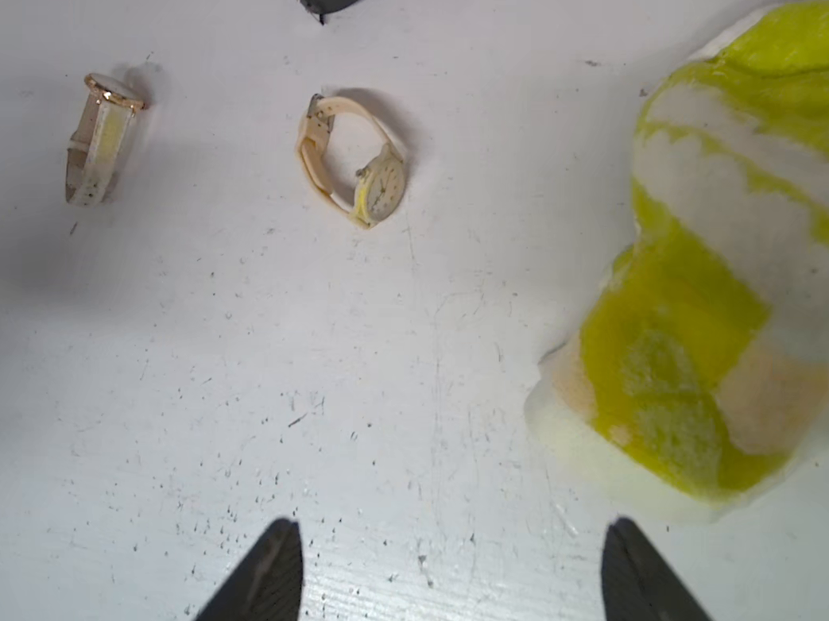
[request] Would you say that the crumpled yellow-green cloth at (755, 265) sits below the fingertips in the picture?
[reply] No.
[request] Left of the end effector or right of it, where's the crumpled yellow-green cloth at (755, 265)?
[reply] Hmm, right.
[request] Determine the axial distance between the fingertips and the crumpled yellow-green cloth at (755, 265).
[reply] The crumpled yellow-green cloth at (755, 265): 0.05 m.
